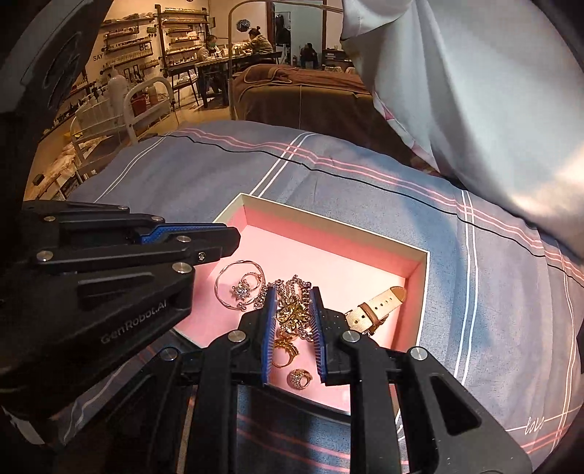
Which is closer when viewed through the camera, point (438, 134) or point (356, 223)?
point (356, 223)

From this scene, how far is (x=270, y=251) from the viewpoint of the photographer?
0.783ft

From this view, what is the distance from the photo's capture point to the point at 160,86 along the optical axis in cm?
69.5

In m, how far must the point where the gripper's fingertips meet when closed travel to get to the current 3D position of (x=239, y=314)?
0.088

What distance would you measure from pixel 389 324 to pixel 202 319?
0.573 ft

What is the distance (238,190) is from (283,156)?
0.319 ft

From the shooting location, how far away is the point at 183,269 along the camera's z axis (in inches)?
2.64

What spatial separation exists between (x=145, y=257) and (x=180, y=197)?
0.869 feet

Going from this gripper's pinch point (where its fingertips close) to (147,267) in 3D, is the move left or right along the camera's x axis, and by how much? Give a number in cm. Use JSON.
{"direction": "left", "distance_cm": 4.6}

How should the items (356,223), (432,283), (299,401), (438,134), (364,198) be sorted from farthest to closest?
(438,134), (364,198), (356,223), (432,283), (299,401)

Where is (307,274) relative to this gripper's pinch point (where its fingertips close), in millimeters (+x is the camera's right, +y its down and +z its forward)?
(15, 1, 91)

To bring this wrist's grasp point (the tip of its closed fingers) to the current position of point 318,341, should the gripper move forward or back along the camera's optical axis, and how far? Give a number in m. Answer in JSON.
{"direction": "back", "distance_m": 0.047}

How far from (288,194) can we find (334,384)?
0.258 meters

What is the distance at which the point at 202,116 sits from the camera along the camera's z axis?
242.9 centimetres

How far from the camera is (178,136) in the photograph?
1.330ft

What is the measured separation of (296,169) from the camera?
32.7 centimetres

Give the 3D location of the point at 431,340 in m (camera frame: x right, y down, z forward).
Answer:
(0.136, 0.101, 0.168)

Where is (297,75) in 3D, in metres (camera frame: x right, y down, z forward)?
(0.031, -0.834, 0.949)

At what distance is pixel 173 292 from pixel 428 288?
0.235 metres

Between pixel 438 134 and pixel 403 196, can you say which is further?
pixel 438 134

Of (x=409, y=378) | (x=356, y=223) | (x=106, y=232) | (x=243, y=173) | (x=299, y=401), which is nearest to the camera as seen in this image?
(x=409, y=378)

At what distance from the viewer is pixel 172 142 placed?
0.393 metres

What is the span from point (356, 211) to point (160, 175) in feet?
1.063

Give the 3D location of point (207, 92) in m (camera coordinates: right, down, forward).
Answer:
(-1.358, -2.323, 2.896)

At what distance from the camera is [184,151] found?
1.219ft

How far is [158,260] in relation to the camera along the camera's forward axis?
0.233 ft

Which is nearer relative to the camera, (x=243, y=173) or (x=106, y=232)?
(x=106, y=232)
